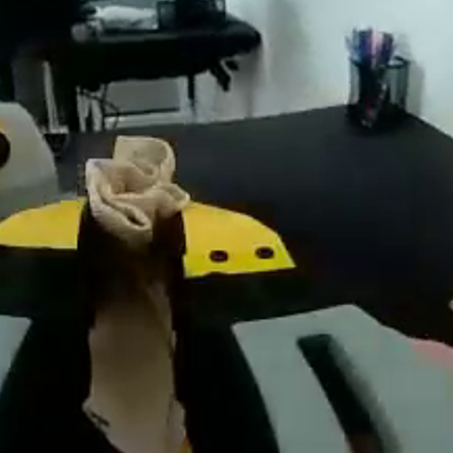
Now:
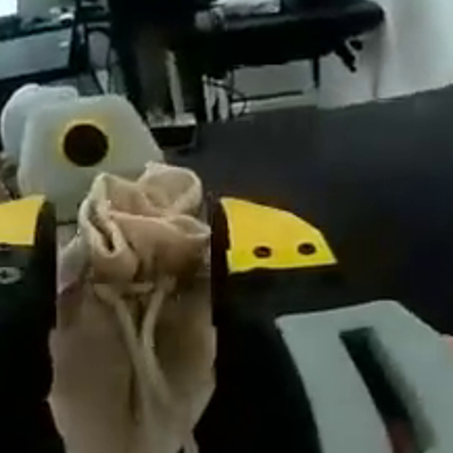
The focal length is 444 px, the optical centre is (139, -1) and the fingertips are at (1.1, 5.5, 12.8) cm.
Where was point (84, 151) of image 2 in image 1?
out of view
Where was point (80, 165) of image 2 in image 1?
out of view
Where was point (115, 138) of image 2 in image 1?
[16, 144]
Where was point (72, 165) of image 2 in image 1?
out of view
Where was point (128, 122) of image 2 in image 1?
[26, 129]
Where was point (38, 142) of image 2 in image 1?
out of view
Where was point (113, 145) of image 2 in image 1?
[14, 150]
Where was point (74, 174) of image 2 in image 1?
out of view
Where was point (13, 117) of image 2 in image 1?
out of view
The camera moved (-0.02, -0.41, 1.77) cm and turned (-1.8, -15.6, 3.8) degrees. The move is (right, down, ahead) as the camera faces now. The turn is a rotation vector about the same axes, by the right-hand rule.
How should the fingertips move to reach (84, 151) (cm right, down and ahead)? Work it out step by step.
Match in image 1: out of view, so can't triangulate
Estimated depth ≈ 20.4 cm
Right of the camera ≈ -2.7 cm
Down from the camera ≈ 7.3 cm
Offset = (right, down, depth) − fingertips = (-2.7, 7.3, 20.4) − (1.1, 5.5, 12.8) = (-3.8, 1.8, 7.6) cm
Is that point where the fingertips would close? no
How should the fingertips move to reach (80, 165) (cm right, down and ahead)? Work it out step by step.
Match in image 1: out of view, so can't triangulate
Estimated depth ≈ 20.3 cm
Right of the camera ≈ -2.9 cm
Down from the camera ≈ 8.1 cm
Offset = (right, down, depth) − fingertips = (-2.9, 8.1, 20.3) − (1.1, 5.5, 12.8) = (-4.0, 2.6, 7.5) cm
Is that point where the fingertips would close? no
